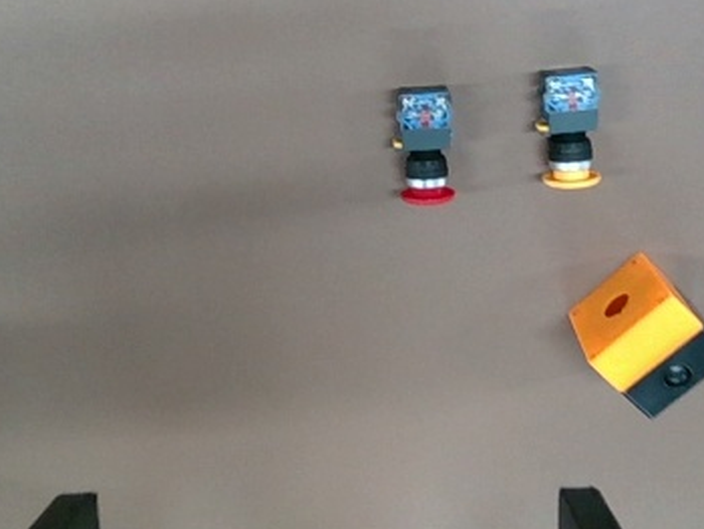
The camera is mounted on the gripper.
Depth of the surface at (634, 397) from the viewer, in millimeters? 523 millimeters.
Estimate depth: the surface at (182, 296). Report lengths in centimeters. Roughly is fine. 60 centimeters.
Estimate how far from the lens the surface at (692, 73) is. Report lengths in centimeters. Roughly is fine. 51 centimeters.
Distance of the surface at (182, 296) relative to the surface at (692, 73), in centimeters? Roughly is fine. 40 centimeters.
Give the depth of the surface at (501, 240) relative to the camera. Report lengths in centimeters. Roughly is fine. 57 centimeters.
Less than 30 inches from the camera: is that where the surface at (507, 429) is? Yes.
